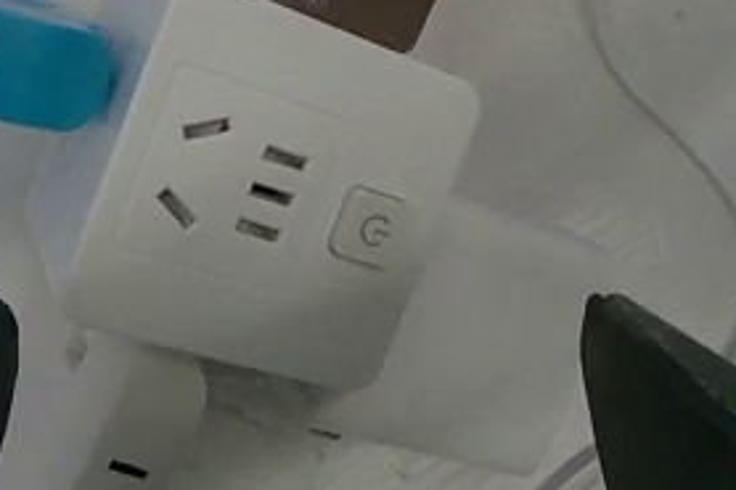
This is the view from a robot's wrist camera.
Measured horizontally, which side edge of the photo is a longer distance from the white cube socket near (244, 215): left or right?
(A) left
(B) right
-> B
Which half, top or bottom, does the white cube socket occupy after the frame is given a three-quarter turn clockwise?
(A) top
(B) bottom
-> B
